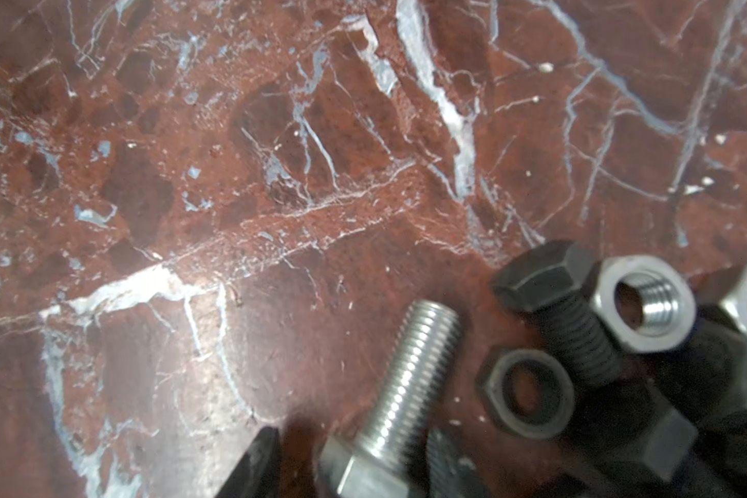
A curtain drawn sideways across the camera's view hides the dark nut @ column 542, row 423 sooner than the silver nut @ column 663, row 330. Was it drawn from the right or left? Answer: left
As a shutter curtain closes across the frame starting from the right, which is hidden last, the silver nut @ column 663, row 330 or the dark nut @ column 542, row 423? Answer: the dark nut
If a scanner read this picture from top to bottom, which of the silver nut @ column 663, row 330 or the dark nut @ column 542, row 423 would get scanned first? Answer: the silver nut
